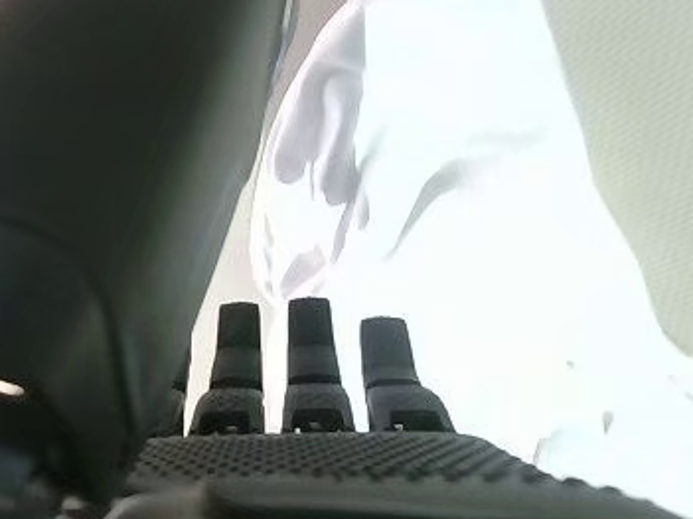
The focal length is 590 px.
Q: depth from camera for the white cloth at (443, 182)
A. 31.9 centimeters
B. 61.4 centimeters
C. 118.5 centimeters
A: A.
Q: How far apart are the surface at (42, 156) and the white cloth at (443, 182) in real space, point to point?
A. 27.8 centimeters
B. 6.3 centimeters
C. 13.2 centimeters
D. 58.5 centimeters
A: A.
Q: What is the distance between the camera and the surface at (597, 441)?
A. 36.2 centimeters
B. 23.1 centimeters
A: A.
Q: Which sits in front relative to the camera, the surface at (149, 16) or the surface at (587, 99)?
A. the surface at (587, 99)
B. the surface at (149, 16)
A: B.
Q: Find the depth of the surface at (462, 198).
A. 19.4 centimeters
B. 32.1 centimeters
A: B.
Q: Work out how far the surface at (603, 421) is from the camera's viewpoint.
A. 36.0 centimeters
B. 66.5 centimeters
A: A.
